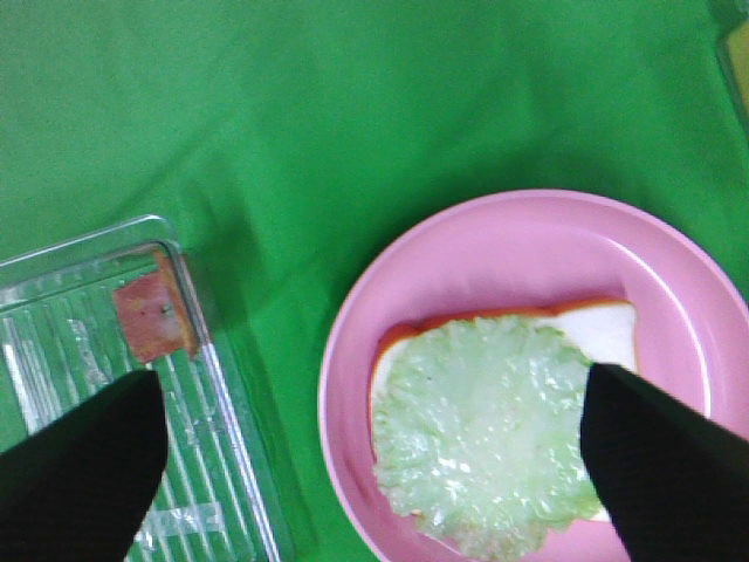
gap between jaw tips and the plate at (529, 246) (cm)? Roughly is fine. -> About 19 centimetres
